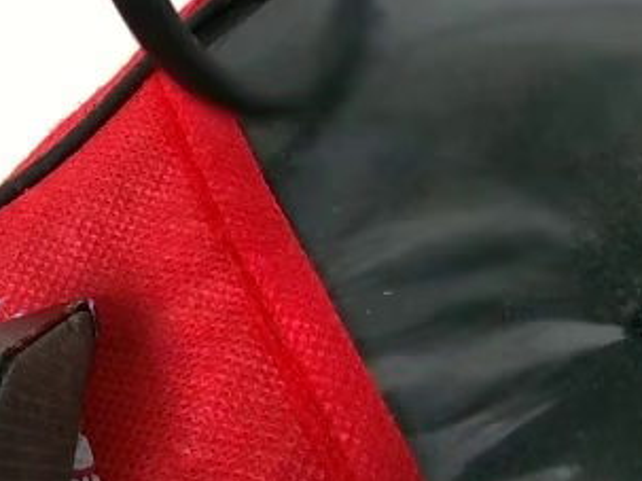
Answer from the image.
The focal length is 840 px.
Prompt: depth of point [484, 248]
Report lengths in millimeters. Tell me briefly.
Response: Roughly 112 millimeters.

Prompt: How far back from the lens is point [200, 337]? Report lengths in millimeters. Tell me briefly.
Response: Roughly 102 millimeters from the viewpoint.

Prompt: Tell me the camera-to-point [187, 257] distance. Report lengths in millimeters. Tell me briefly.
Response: That's 112 millimeters.

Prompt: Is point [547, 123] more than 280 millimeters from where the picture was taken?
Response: nope

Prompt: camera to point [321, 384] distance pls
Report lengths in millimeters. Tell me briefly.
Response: Close to 97 millimeters.

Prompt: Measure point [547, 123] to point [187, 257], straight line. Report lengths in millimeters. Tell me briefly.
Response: Straight line: 54 millimeters.

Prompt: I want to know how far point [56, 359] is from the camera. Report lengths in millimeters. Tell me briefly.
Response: About 85 millimeters.

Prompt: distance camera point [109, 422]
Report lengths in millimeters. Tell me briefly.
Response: 97 millimeters from the camera.

